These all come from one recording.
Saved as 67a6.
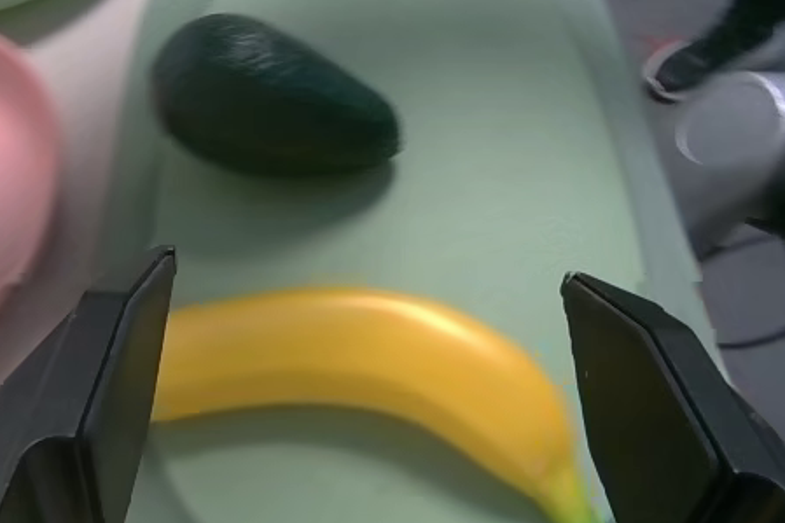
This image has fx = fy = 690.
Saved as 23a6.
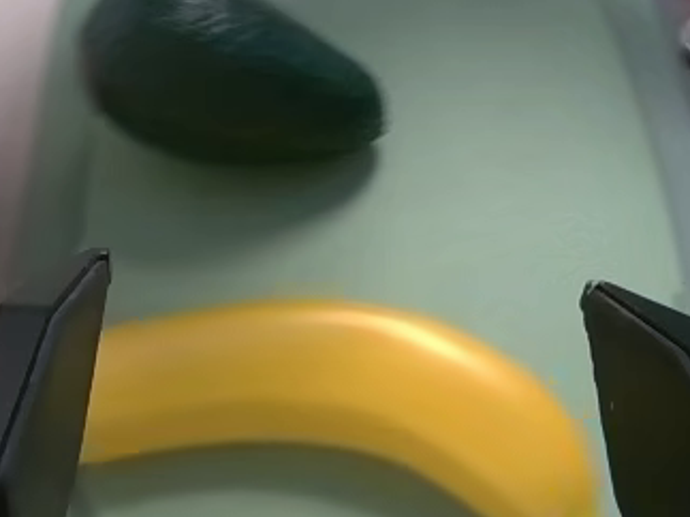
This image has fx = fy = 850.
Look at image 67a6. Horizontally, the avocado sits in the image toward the left.
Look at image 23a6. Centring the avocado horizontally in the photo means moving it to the right.
